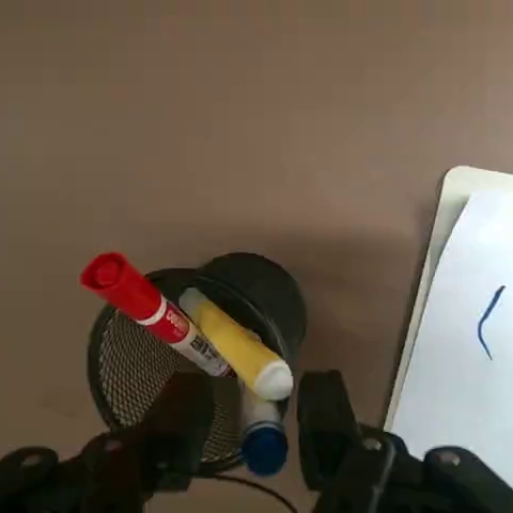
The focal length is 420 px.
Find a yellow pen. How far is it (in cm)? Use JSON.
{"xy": [233, 347], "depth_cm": 16.8}
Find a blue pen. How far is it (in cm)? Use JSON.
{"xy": [263, 444], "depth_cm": 12.9}
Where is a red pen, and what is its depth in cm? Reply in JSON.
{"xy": [143, 304], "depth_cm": 15.5}
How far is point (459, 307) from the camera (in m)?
0.242
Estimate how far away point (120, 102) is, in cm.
26.2
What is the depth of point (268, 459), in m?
0.129
